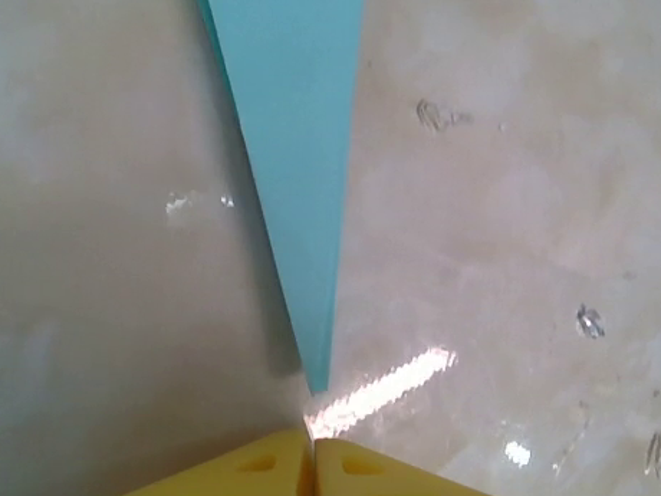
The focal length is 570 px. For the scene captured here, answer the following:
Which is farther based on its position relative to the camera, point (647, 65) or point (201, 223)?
point (647, 65)

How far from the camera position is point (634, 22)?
12.8cm

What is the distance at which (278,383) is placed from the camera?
0.092m

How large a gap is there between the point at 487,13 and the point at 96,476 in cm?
10.6

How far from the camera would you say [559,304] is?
0.388 ft

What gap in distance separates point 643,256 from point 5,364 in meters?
0.128

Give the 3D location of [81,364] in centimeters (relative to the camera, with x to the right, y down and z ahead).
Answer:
(-3.6, 1.7, 7.9)

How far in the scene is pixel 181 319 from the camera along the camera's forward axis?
0.280ft

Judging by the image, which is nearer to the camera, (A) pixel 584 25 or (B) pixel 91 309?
(B) pixel 91 309

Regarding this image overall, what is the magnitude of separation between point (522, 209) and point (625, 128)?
3.5 cm

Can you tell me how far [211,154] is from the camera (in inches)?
3.44

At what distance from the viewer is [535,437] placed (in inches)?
4.55

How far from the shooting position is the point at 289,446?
8.4 centimetres

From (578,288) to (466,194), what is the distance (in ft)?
0.113

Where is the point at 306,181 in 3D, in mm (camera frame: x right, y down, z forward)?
(-4, -11, 93)

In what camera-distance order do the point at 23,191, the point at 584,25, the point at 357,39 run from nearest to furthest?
the point at 23,191 < the point at 357,39 < the point at 584,25

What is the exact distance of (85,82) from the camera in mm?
80

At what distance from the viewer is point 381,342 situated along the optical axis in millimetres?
100

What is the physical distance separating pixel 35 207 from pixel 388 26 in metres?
0.066

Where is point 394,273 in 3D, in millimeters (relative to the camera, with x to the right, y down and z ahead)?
(11, 5, 102)

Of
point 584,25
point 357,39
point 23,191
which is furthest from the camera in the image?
point 584,25

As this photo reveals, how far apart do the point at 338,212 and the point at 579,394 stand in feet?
0.224

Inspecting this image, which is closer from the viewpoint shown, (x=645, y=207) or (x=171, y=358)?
(x=171, y=358)
